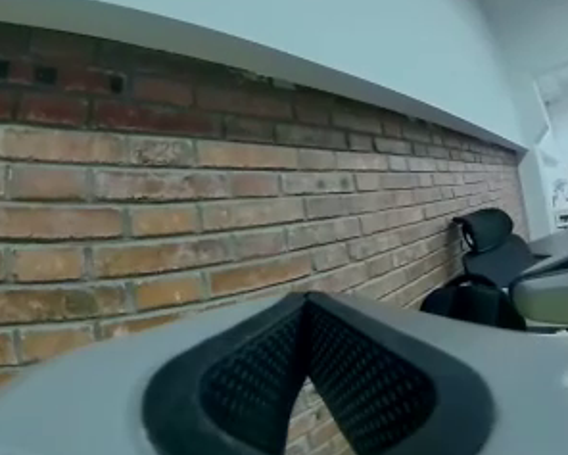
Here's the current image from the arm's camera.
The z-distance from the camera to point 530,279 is 159 millimeters.
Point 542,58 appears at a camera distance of 1780 millimeters.
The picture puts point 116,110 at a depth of 418 millimeters.
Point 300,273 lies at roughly 633 millimeters from the camera.
